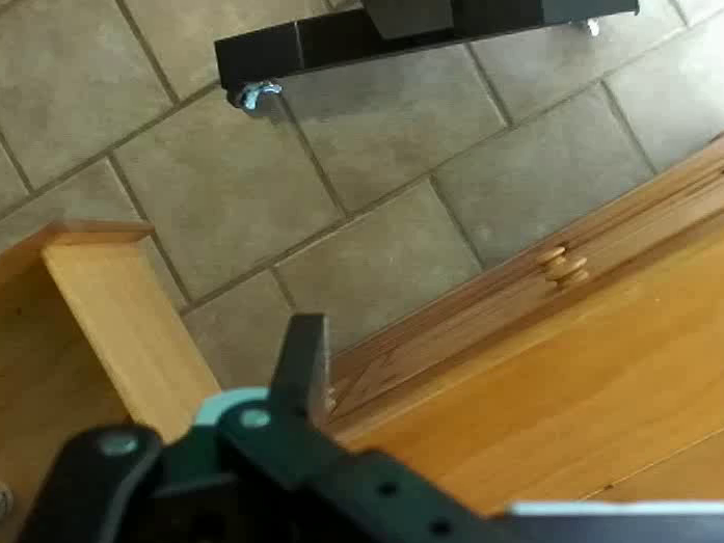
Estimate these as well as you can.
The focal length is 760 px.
Let me know whether the point at (700, 106) is farther from the camera than 0.9 metres.
=> Yes.
need distance the point at (136, 37) to the point at (373, 125)
Roughly is fine.
=> 0.4 metres.
What's the depth of the point at (509, 192) in this frame? Roughly is fine.
=> 1.3 metres.
Could you estimate how far the point at (136, 37) is from the camera? Roughly is fine.
=> 1.3 metres.
distance camera the point at (373, 125)
Roughly is fine.
=> 1.3 metres.
